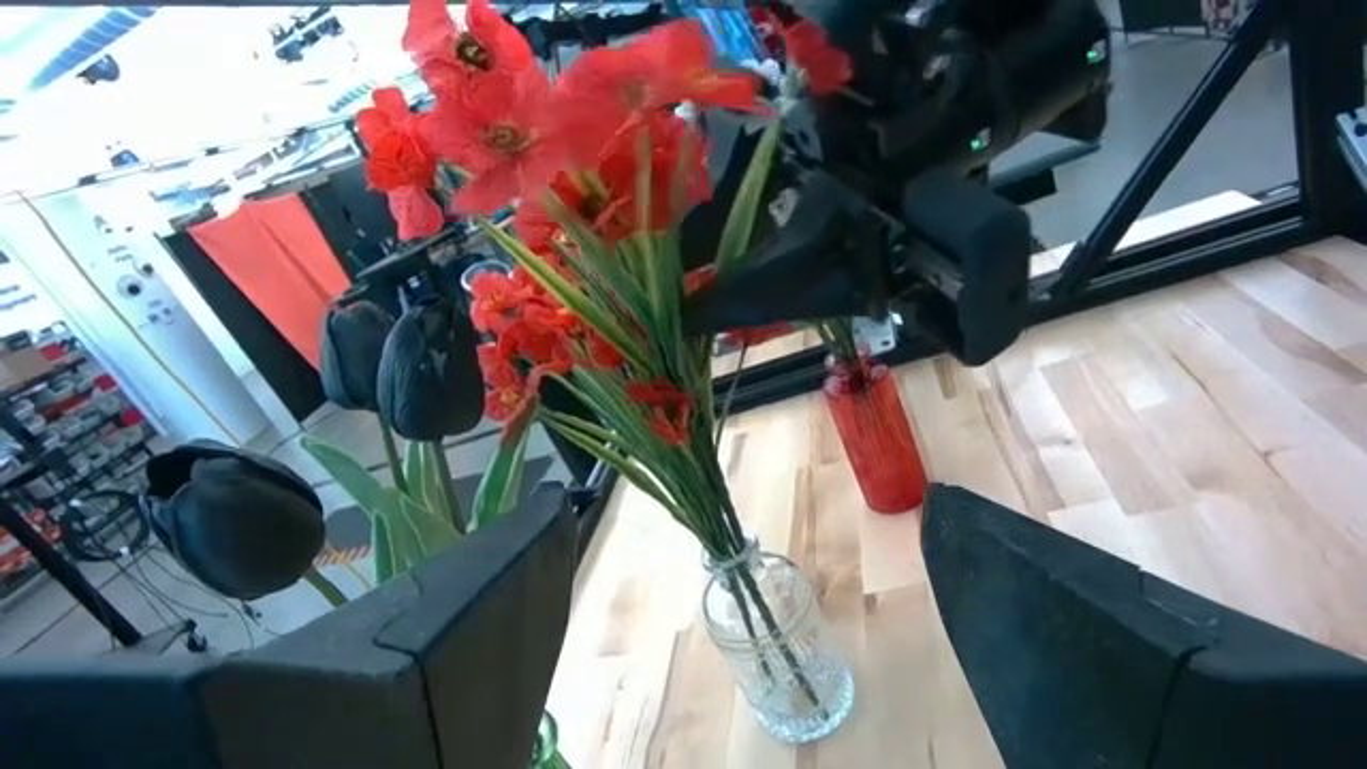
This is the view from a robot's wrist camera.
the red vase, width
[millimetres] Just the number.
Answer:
48
